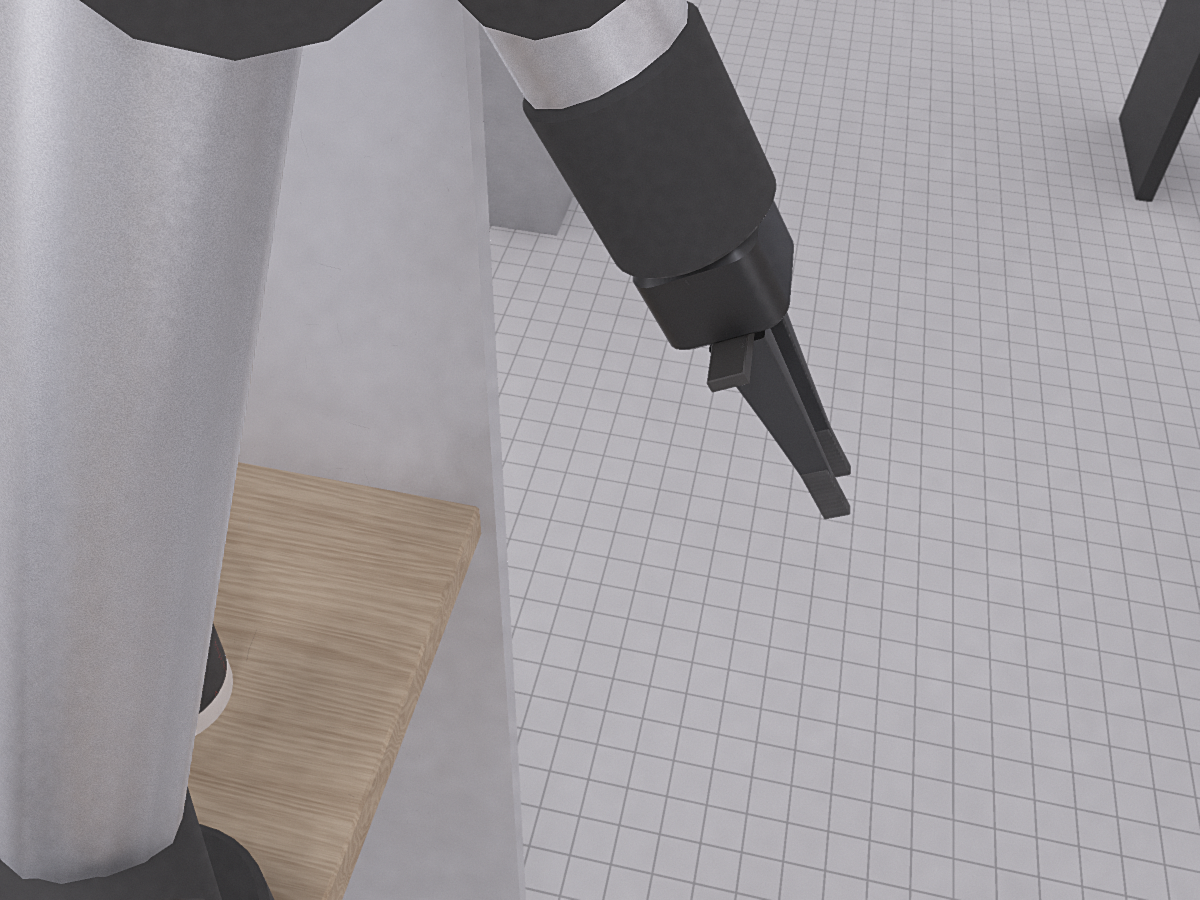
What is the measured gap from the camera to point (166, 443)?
0.268 metres

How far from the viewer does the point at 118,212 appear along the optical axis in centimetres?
22.6

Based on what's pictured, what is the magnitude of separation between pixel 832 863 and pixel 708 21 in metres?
2.222

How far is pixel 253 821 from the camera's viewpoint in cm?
54.4

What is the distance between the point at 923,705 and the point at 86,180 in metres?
1.439

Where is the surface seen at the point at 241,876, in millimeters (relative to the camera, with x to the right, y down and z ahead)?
(-158, 188, 490)

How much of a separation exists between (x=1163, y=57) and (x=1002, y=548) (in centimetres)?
129.4

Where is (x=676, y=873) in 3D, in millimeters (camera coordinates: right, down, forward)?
(91, 507, 1328)

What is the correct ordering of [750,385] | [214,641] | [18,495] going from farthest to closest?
[214,641], [750,385], [18,495]

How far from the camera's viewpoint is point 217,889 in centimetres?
41.0

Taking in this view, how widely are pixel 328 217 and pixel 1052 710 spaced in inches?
50.79

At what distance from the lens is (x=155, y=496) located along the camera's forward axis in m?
0.277

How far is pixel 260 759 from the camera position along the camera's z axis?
1.859 ft

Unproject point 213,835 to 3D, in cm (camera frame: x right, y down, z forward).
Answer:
(-17.5, 17.4, 50.3)

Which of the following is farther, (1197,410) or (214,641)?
(1197,410)

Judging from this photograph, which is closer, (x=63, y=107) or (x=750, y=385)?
(x=63, y=107)

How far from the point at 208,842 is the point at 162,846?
116 millimetres

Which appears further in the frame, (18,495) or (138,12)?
(18,495)

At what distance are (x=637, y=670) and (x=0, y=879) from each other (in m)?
1.181

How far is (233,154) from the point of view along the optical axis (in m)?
0.229

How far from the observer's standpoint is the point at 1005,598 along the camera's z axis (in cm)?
162.2

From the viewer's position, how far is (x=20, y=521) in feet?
0.922

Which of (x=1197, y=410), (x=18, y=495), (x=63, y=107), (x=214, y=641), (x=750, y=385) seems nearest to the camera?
(x=63, y=107)
